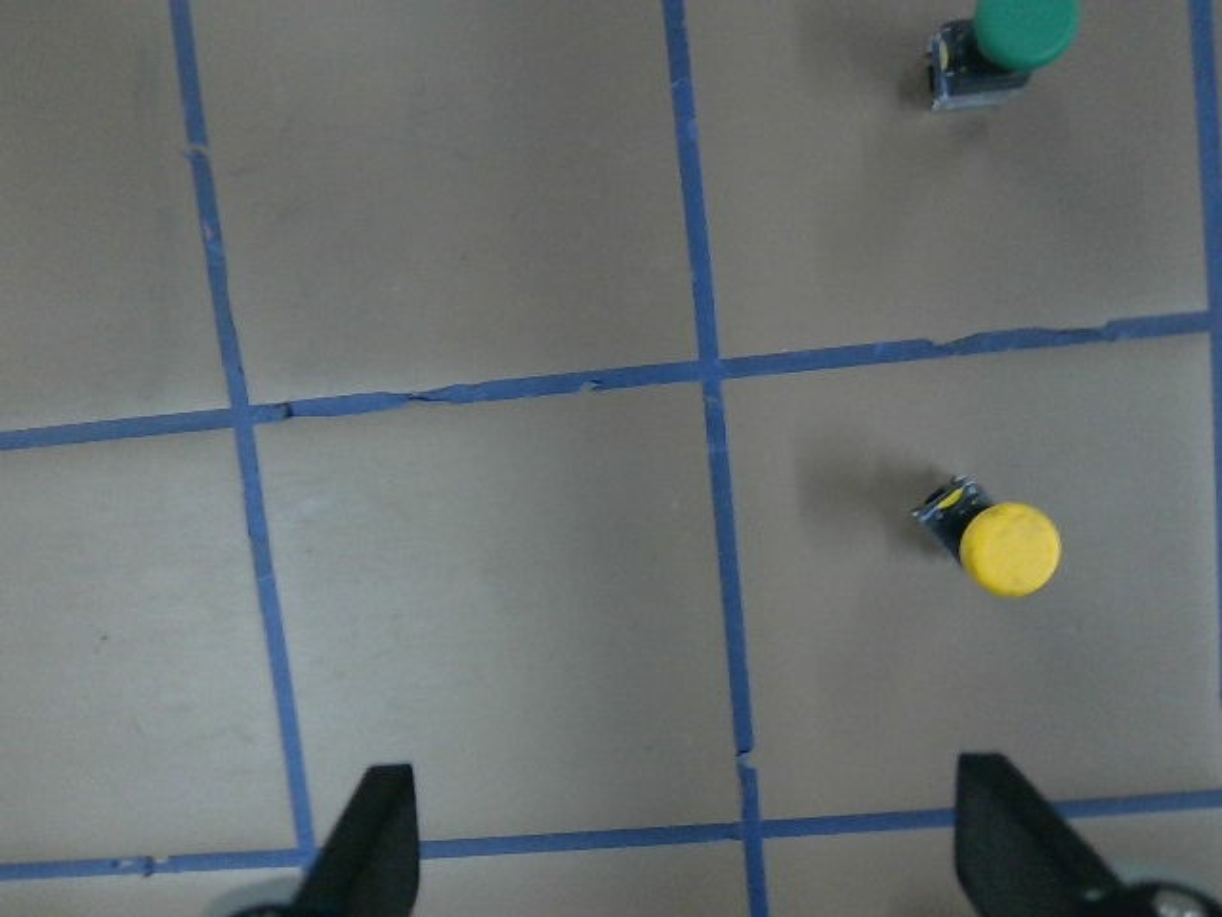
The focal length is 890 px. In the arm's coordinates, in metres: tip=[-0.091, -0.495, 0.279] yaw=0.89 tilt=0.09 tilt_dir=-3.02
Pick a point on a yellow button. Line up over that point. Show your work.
Yellow button: pixel (1012, 543)
Spot straight below the gripper: (677, 544)
Error right in the picture ≈ 0.136 m
Error up in the picture ≈ 0.010 m
Picture right, in the arm's axes = (cos(yaw), sin(yaw)) = (cos(0.89), sin(0.89)) = (0.629, 0.777)
Picture up, in the arm's axes = (-sin(yaw), cos(yaw)) = (-0.777, 0.629)
Move = error right × picture right + error up × picture up = 0.136 × (0.629, 0.777) + 0.010 × (-0.777, 0.629) = (0.078, 0.112) m
New position = tip + move = (-0.091, -0.495) + (0.078, 0.112) = (-0.013, -0.383) m
Length of the move = √(0.078² + 0.112²) = 0.136 m
Already lined up (within 0.02 m)? 0.136 ≥ 0.02, so no
